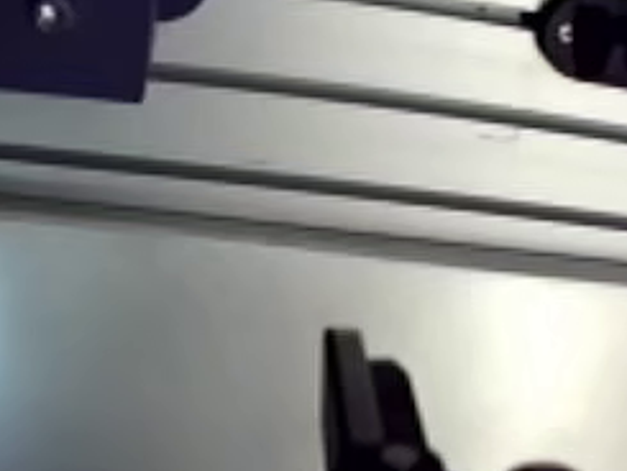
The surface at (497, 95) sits 46.6 cm from the camera.
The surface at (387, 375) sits 15.5 cm from the camera.
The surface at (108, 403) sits 53.2 cm from the camera.
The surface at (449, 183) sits 48.9 cm from the camera.
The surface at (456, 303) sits 51.3 cm from the camera.
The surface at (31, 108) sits 45.3 cm from the camera.
